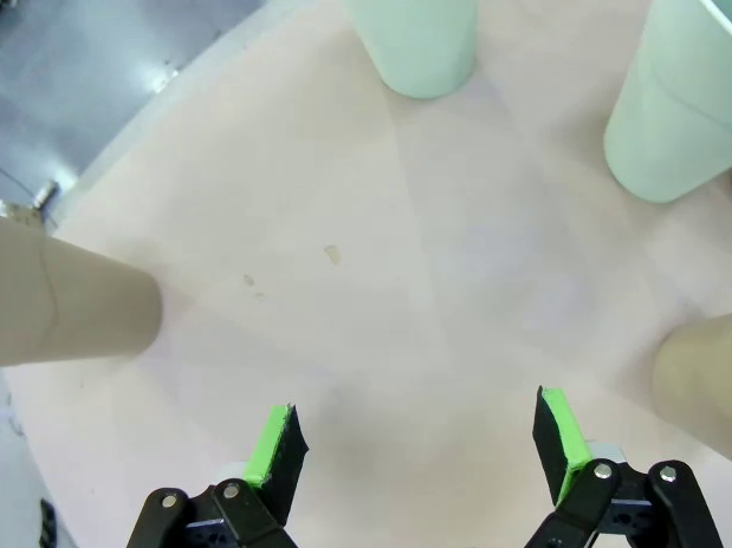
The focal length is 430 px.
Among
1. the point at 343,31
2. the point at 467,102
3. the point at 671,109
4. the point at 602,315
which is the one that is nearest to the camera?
the point at 671,109

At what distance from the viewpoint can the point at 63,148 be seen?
1634mm

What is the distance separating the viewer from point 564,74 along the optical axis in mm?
248

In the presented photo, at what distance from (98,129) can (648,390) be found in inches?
81.05

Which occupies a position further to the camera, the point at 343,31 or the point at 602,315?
the point at 343,31

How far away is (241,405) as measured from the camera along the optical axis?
26.4cm

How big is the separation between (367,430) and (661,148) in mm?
223

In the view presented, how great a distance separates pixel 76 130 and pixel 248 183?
1960mm

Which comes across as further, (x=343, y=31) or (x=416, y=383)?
(x=343, y=31)

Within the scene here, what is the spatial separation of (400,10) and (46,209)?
208.5 cm

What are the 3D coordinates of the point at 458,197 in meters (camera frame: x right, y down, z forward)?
(0.056, -0.046, 0.253)

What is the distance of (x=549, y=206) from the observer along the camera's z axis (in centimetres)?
24.0

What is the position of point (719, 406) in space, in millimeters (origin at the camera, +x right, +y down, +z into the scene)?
(142, 53, 124)

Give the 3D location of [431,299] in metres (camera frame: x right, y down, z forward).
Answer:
(0.038, 0.015, 0.248)

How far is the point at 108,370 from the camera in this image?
29.4cm

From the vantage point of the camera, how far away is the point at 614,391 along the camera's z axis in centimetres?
21.5

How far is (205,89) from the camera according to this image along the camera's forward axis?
0.312m

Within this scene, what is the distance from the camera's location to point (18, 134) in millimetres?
1753

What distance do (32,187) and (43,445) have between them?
2019 mm

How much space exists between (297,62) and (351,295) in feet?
0.600

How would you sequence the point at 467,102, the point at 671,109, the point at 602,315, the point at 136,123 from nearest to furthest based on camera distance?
the point at 671,109
the point at 602,315
the point at 467,102
the point at 136,123

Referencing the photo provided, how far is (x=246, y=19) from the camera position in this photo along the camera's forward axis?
1466mm
